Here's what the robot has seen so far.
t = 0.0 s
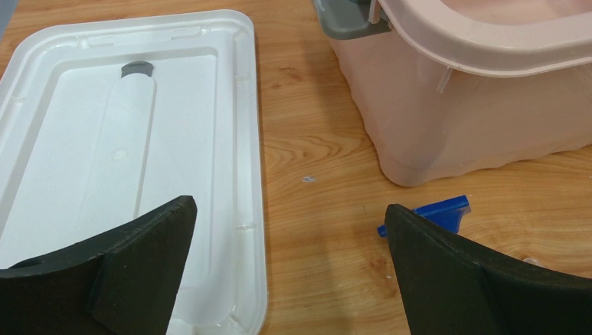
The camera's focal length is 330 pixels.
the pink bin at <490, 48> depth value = 9.9cm
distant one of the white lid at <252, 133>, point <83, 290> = The white lid at <252, 133>
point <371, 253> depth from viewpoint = 21.1cm
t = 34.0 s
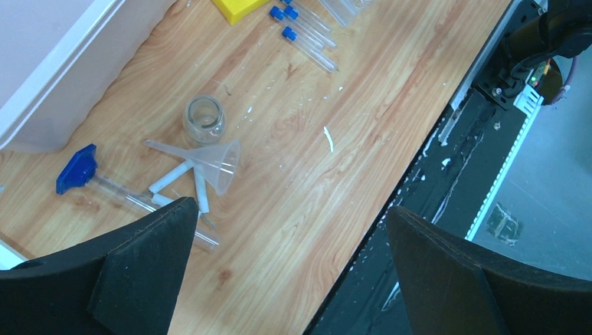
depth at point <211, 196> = 38.3cm
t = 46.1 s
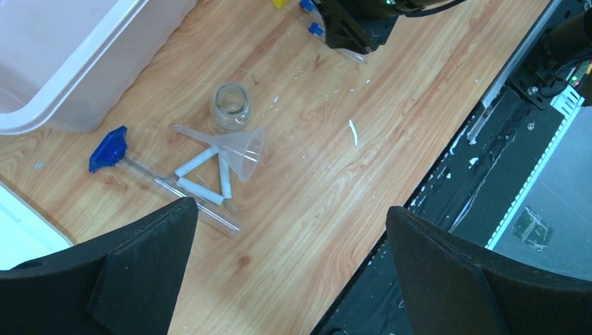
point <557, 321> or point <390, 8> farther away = Point <390, 8>
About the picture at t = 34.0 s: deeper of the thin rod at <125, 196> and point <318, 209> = Point <318, 209>
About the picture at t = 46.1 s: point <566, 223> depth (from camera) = 46.8cm
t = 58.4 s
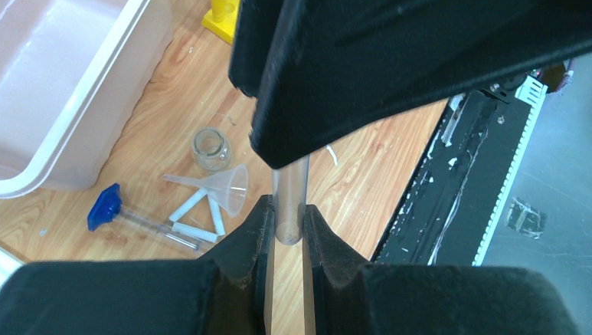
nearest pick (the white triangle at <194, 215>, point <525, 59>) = Point <525, 59>
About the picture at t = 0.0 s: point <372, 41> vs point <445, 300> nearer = Point <445, 300>
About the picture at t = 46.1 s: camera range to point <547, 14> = 50.0cm
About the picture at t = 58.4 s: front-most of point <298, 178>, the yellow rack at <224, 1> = Point <298, 178>
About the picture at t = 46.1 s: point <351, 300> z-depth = 40.1cm
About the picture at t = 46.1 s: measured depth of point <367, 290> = 40.6cm
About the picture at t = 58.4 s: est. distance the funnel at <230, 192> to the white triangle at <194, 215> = 5.2cm
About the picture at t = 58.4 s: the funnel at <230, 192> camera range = 41.2cm
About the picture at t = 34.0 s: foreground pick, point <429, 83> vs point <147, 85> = Point <147, 85>
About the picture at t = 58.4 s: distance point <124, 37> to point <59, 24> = 22.3cm
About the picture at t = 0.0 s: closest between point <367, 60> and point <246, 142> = Point <367, 60>
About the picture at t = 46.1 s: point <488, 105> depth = 46.8cm
